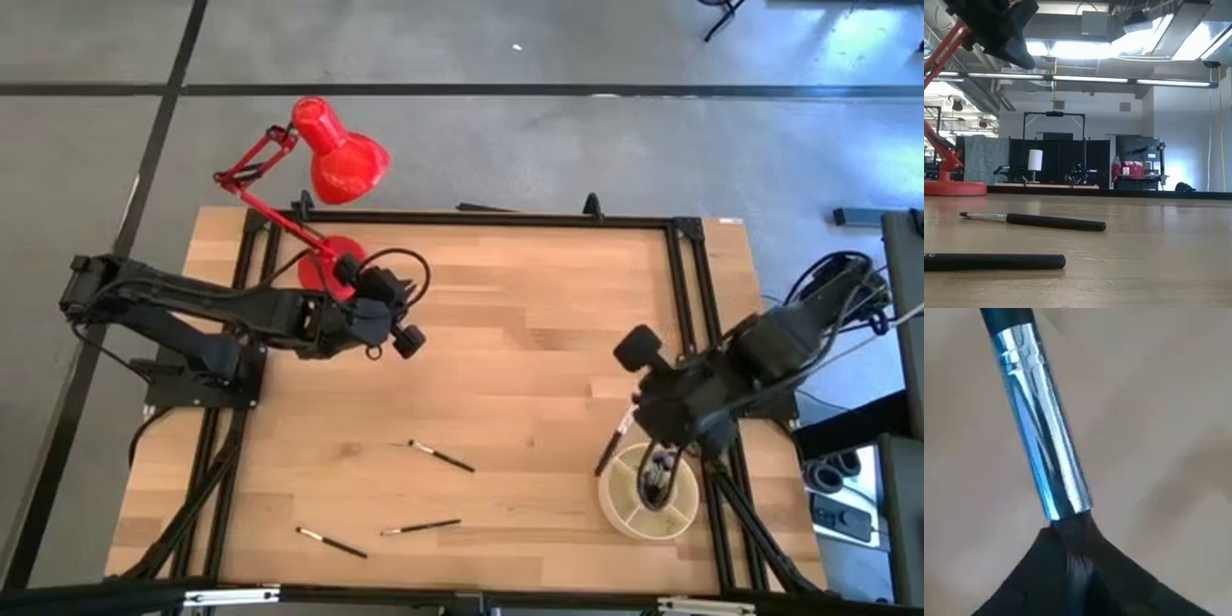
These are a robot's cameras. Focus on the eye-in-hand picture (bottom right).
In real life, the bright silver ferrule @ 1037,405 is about 1.8 inches long.
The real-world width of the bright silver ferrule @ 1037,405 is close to 0.4 inches.
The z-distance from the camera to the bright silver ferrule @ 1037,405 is 3.7 inches.
